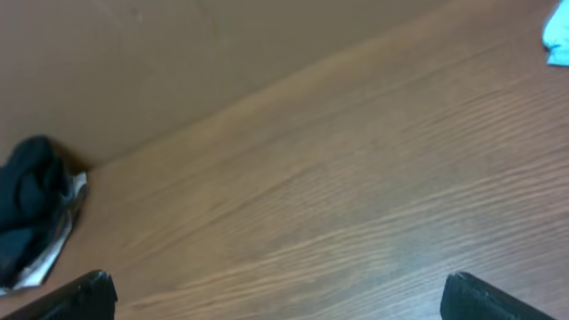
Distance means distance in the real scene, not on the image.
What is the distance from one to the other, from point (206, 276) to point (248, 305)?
86 millimetres

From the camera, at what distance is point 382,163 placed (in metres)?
0.483

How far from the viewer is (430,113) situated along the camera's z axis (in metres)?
0.501

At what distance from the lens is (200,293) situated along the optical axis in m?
0.479

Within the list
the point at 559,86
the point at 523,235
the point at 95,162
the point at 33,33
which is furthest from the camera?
the point at 95,162

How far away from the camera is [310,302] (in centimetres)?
40.8

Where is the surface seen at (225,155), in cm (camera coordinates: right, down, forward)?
(-10.8, -0.8, 64.0)

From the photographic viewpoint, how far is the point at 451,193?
41.6cm

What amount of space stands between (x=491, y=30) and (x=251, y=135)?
42.3cm

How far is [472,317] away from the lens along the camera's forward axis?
0.081 meters

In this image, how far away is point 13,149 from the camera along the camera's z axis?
2.457ft

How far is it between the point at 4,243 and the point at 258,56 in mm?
567

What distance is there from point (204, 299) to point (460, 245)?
0.325 m

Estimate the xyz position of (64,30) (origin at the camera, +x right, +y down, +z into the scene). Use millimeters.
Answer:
(-373, -219, 586)

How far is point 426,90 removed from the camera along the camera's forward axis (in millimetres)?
531

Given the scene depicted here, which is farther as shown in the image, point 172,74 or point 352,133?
point 172,74

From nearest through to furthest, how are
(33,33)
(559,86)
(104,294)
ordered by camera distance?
(104,294) < (559,86) < (33,33)

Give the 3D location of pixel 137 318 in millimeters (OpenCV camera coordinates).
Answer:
(-212, 228, 499)

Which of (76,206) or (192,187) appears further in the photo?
(76,206)

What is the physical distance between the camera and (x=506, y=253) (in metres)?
0.354

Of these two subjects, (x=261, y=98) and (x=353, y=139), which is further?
(x=261, y=98)

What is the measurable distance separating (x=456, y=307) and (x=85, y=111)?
0.772 metres

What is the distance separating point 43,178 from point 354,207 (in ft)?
1.927
